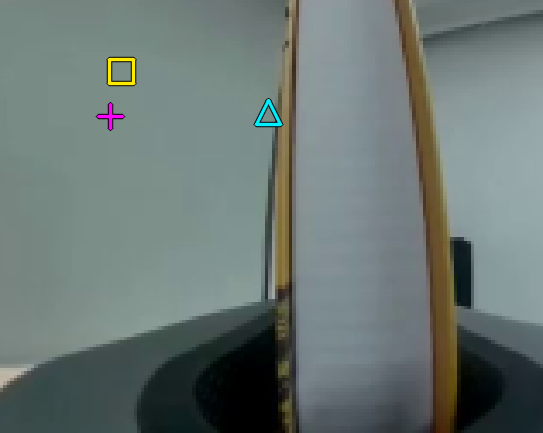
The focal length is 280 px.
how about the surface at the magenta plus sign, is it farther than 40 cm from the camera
Yes.
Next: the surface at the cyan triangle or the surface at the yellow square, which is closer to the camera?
surface at the yellow square
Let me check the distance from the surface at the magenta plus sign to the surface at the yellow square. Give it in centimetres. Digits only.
15.8
